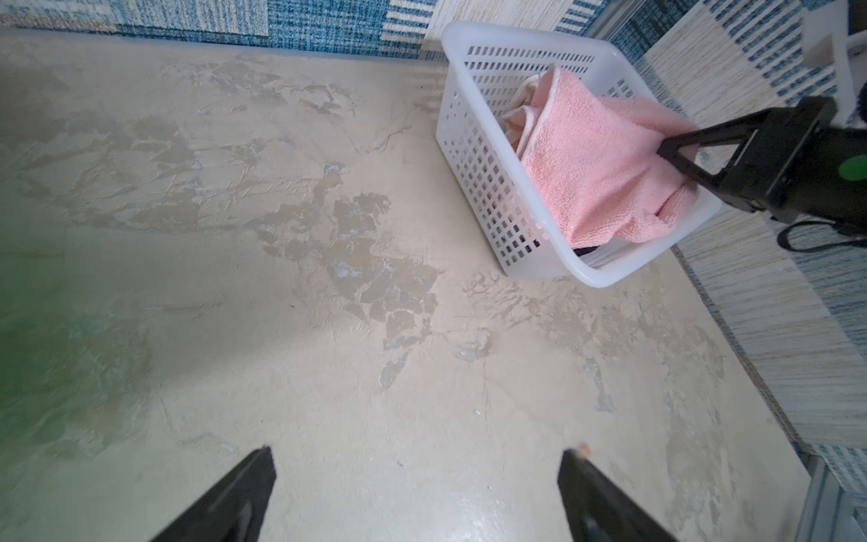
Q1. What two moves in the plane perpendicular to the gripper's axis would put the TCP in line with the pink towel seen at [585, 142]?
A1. Aligning the claw with the pink towel seen at [585, 142] in gripper coordinates takes 0.174 m right and 0.052 m up.

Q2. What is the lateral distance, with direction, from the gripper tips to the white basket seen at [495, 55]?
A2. For the white basket seen at [495, 55]: 0.093 m right.

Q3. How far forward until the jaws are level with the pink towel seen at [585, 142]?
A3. The pink towel seen at [585, 142]: 0.258 m.

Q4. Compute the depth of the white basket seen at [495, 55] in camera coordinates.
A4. Looks like 0.336 m.

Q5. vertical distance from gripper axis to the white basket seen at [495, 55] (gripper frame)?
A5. Approximately 0.128 m up.

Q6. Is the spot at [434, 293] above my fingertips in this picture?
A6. Yes.

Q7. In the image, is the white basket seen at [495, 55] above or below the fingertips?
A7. In the image, the white basket seen at [495, 55] is above the fingertips.

